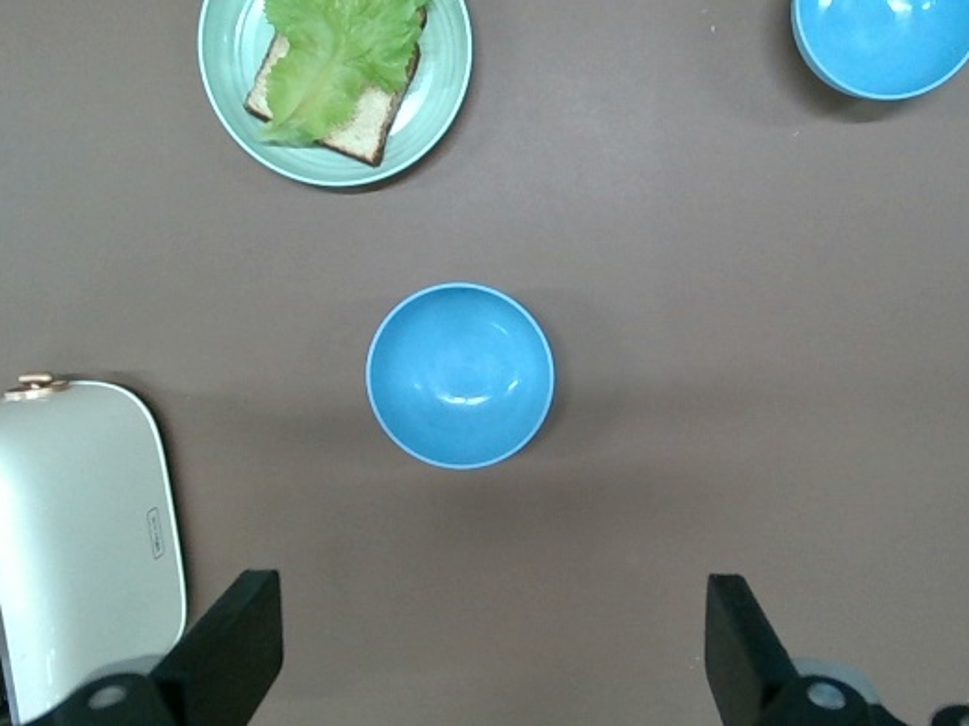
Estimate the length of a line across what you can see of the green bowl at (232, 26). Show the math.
Physical size ≈ 20.0 cm
Opposite edges: (199, 46), (470, 46)
Apparent size = 470 - 199 = 271 px
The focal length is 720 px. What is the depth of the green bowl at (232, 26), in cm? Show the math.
Depth = focal length × physical size / apparent size = 720 × 20.0 / 271 = 53.1 cm
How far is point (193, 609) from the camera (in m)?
0.590
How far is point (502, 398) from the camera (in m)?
0.562
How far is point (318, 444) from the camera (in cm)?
57.6
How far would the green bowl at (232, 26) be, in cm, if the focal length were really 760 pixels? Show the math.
Depth = focal length × physical size / apparent size = 760 × 20.0 / 271 = 56.1 cm
